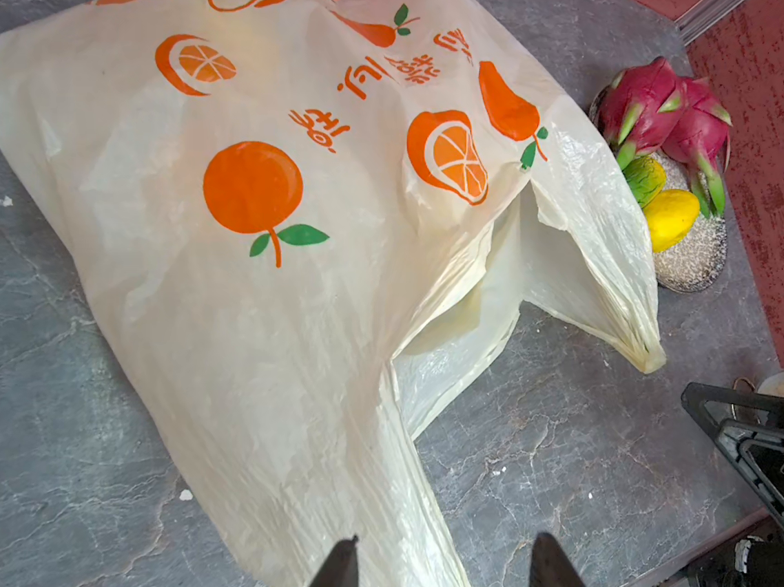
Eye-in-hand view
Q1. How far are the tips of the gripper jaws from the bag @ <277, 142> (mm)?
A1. 191 millimeters

